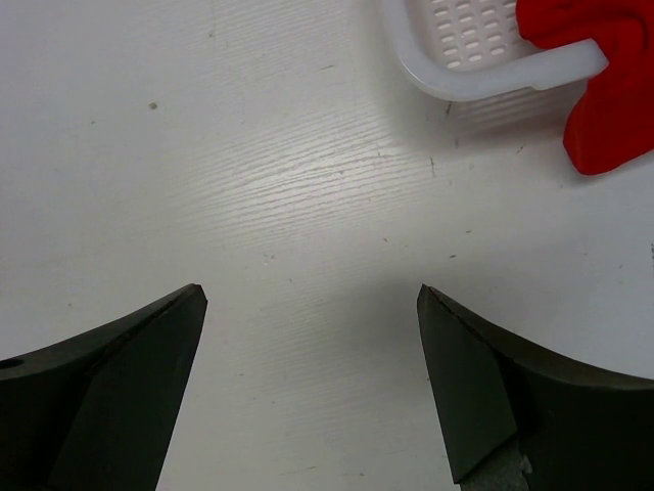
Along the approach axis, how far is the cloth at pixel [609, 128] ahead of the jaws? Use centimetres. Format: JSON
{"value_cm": 11}
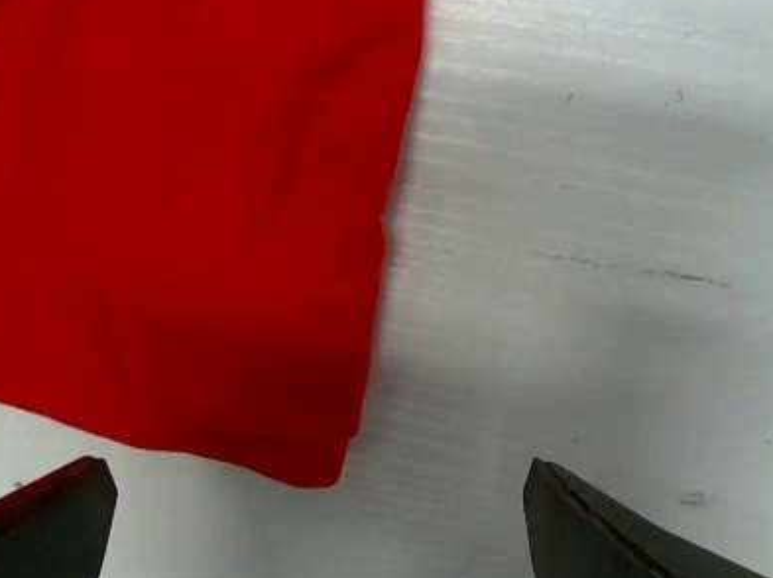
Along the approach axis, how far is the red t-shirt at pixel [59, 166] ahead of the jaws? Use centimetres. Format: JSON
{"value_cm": 6}
